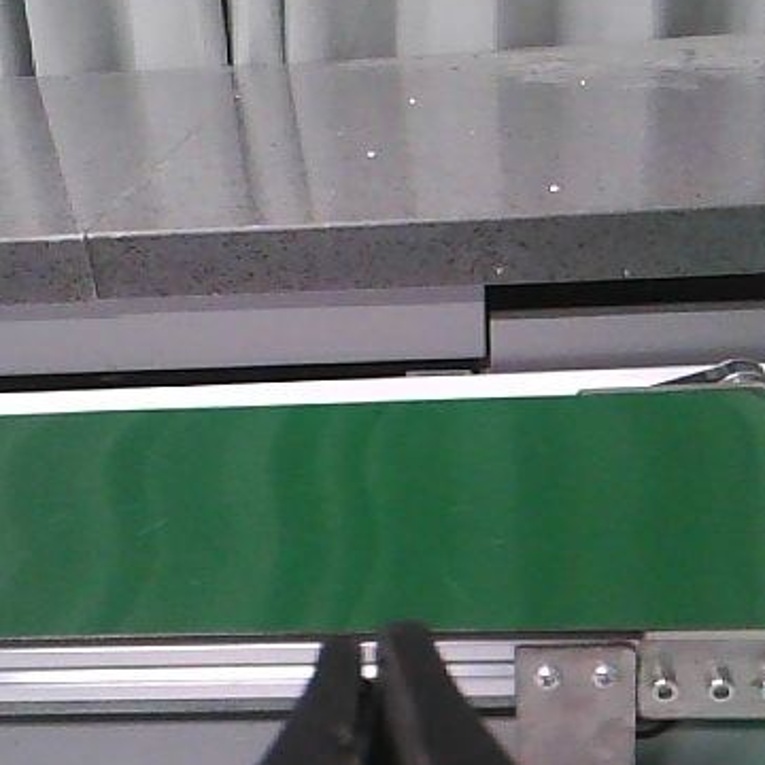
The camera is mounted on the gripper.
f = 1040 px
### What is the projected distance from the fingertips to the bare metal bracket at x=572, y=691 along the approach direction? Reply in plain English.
0.154 m in the pointing direction.

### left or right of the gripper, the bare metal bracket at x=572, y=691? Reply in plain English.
Right, as far as I can tell.

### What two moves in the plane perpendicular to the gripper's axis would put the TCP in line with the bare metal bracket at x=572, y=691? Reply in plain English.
It's 0.055 m to the right and 0.104 m down in the gripper's frame.

